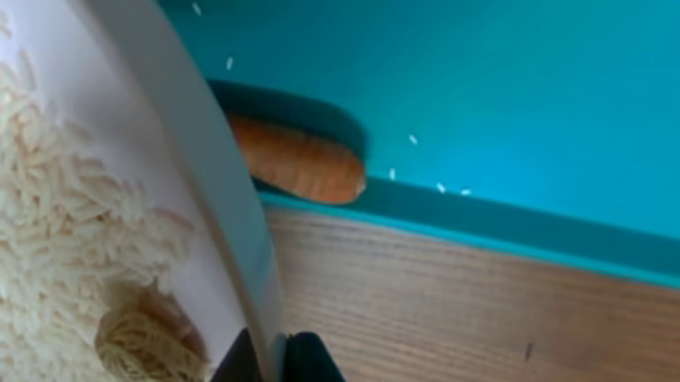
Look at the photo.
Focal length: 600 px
Behind the spot at pixel [637, 216], at a greater camera distance, sits the spot at pixel [527, 353], by 0.049 m.
The estimated distance from the spot at pixel [435, 298] to the spot at pixel [562, 145] is 0.100 m.
In camera coordinates, the spot at pixel [664, 227] has a depth of 0.272 m.
